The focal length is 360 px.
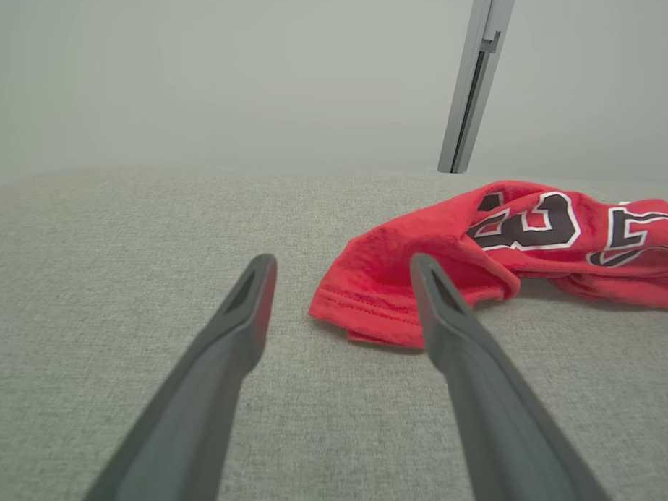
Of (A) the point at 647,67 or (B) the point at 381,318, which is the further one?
(A) the point at 647,67

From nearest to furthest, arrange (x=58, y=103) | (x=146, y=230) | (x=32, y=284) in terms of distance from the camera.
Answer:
(x=32, y=284)
(x=146, y=230)
(x=58, y=103)

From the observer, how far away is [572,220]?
8.47 inches

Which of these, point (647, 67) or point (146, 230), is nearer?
point (146, 230)

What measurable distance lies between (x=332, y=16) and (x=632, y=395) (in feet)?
2.076

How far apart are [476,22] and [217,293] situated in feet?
2.033

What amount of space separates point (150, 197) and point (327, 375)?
0.849ft

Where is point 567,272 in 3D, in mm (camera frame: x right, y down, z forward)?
(148, 14, 215)

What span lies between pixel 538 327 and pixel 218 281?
207 mm

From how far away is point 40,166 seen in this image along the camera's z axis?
743 mm

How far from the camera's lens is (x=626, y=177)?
71.5cm

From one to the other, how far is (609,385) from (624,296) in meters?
0.067

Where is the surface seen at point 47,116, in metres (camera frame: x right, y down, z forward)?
(-0.550, -0.258, 0.681)

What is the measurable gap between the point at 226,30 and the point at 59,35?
11.46 inches

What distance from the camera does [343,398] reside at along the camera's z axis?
17.9 cm

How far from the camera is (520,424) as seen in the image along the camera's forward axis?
5.9cm

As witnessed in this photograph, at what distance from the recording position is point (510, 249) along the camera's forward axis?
0.707 feet

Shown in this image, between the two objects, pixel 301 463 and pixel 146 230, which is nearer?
pixel 301 463

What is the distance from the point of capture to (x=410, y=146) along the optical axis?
69.5 centimetres

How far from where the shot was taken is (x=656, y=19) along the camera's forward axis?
0.542 m

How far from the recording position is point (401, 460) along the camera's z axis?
15.8 centimetres

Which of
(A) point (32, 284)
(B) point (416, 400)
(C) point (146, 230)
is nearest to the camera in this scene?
(B) point (416, 400)

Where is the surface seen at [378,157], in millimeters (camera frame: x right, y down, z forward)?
(90, -187, 710)
